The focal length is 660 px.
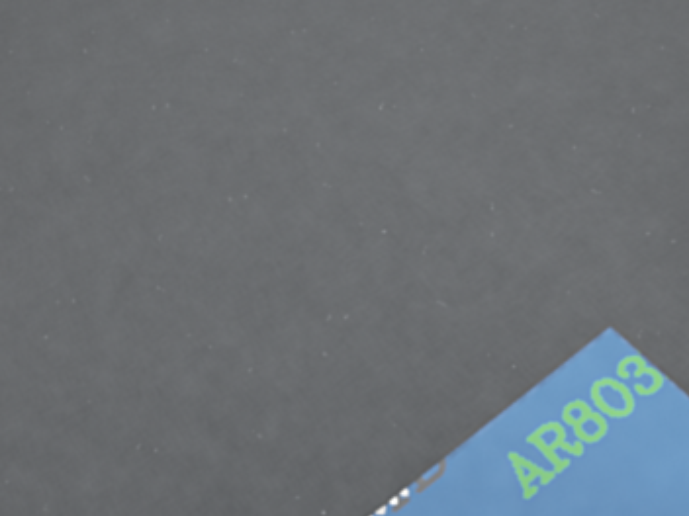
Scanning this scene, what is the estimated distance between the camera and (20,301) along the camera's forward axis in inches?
42.90

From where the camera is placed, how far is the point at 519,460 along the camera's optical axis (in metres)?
0.164

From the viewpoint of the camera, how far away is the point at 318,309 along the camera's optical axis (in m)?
0.955

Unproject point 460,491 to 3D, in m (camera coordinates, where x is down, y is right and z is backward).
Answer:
(0.061, 0.030, -0.163)

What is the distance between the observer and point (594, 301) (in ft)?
2.814

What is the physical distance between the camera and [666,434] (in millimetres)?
158

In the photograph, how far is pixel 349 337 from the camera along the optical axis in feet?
3.005

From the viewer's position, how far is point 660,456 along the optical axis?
0.510 ft

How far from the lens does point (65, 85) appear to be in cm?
140.1

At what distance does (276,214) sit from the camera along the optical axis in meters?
1.082
